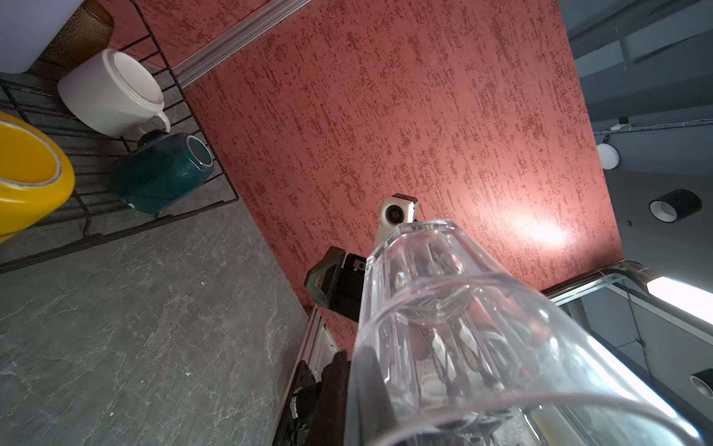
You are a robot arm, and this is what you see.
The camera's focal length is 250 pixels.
How much farther from the viewer is point 281,40 than point 202,344 in m? Digits only. -> 0.261
Point 312,242 is how far from the camera in m? Digits only. -> 0.784
Which one is more distant from the lens: point 157,133 or point 324,145? -> point 324,145
Depth to point 274,227, please. (Unit: m) Digits only. -> 0.779
what is distance between point 157,133 and point 202,344
(Unit: m) Digits only. -> 0.319
What depth does the camera see point 385,362 at in m? Digits only. -> 0.078
